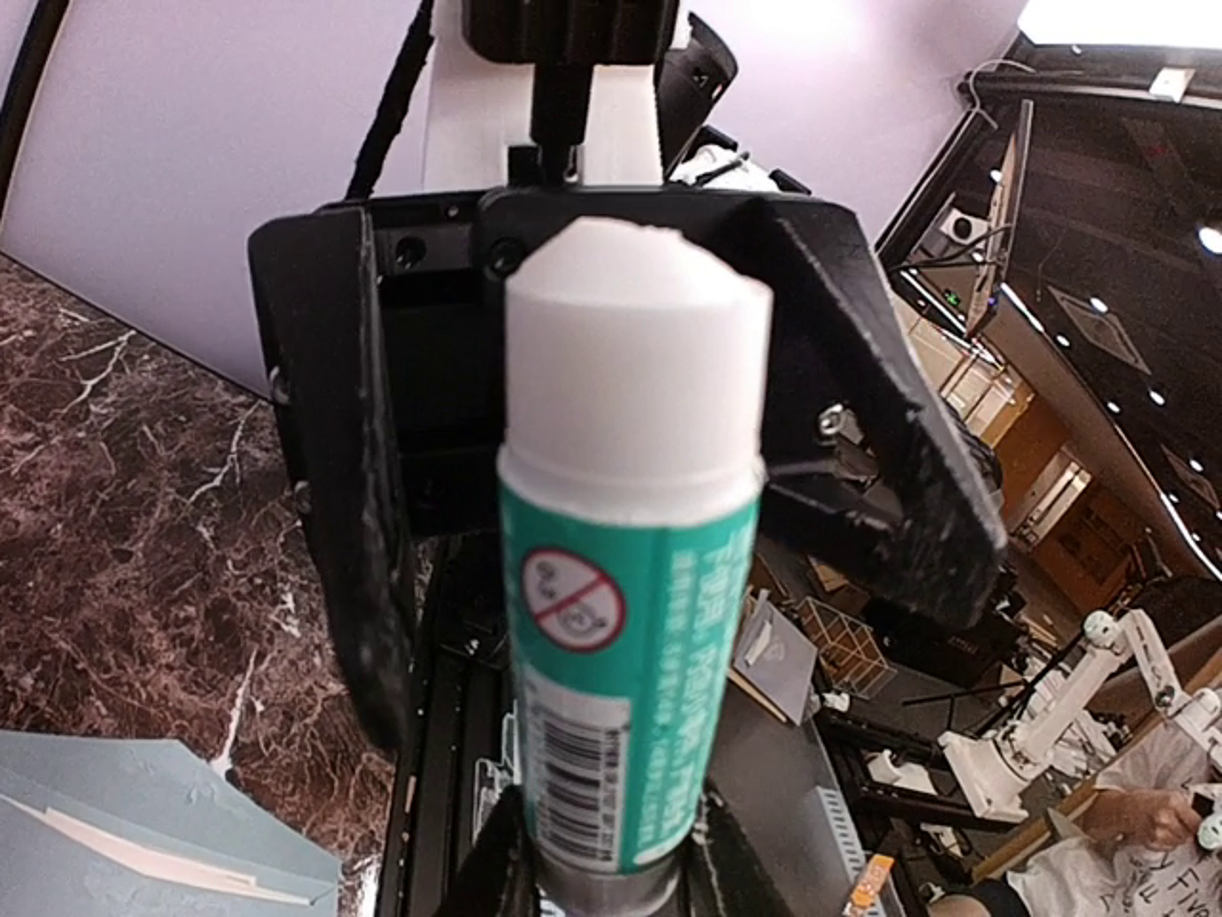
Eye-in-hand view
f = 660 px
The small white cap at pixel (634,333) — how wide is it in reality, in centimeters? approx. 2.1 cm
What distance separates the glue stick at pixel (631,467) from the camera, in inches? approx. 1.9 in
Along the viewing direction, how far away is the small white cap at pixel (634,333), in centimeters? approx. 4.5 cm
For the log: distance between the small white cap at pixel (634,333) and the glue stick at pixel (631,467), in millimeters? approx. 10 mm
